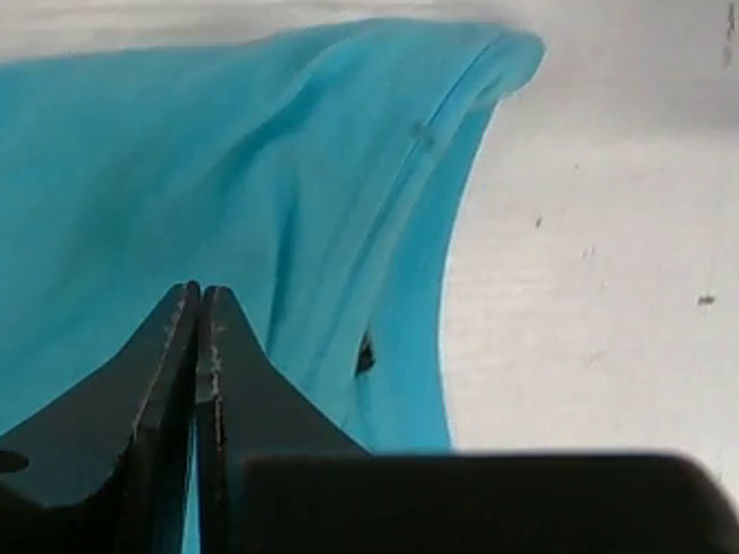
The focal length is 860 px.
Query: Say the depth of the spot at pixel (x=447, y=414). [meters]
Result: It's roughly 0.243 meters from the lens.
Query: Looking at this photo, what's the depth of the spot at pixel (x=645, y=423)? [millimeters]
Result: Somewhere near 254 millimeters.
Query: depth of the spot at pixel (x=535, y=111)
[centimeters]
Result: 22.4 centimeters, roughly.
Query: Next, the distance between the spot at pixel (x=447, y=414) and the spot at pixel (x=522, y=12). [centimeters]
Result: It's about 10.7 centimeters.
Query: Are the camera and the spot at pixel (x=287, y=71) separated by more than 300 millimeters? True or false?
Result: False
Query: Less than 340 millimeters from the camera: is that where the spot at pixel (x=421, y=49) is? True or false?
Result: True
